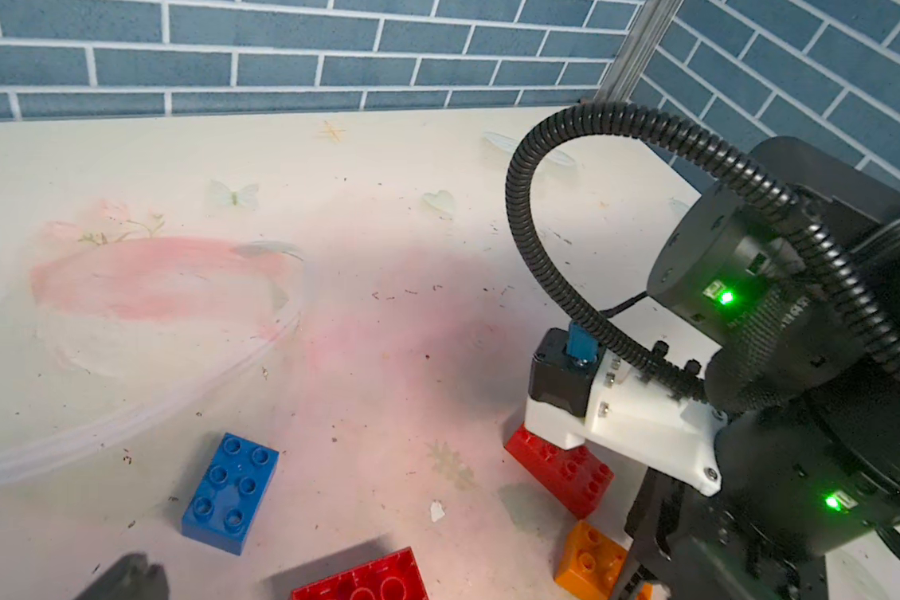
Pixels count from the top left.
Does the orange brick at (x=595, y=556) need to be pushed right or left to be horizontally centred in the photo?
Left
Does the gripper overshoot the orange brick at (x=595, y=556) with its fingertips when it advances 3.6 inches in its pointing direction?
No
